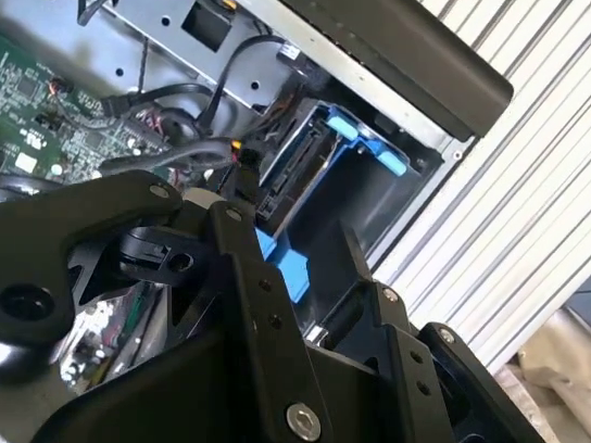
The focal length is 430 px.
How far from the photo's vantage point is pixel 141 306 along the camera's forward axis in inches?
14.03

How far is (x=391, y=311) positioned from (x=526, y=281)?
15.43 inches

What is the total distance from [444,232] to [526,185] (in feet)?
0.28

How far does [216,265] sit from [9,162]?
1.029ft

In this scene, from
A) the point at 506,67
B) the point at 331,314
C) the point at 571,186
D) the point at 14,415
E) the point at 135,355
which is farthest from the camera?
the point at 571,186

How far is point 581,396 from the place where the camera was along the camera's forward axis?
0.66 metres

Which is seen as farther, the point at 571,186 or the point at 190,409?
the point at 571,186

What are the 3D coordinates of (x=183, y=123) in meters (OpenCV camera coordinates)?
(-0.087, -0.076, 0.331)

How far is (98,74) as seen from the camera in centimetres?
32.7

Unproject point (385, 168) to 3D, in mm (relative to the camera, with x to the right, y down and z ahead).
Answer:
(58, -34, 283)

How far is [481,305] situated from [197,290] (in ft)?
1.34

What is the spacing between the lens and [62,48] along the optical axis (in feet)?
1.04

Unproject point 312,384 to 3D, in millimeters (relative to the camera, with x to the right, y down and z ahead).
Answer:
(3, 27, 71)

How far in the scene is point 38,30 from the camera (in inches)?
12.32

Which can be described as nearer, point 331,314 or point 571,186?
point 331,314

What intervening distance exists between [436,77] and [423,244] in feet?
0.78

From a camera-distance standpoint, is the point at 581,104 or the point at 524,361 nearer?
the point at 581,104

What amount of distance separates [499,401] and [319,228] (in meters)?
0.21

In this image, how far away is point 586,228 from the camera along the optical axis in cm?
43.2

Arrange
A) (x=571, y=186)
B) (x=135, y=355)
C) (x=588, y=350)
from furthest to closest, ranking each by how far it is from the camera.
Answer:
(x=588, y=350)
(x=571, y=186)
(x=135, y=355)

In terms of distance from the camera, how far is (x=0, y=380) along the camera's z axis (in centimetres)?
5.8

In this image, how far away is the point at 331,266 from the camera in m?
0.14

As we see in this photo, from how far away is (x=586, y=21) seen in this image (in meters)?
0.36
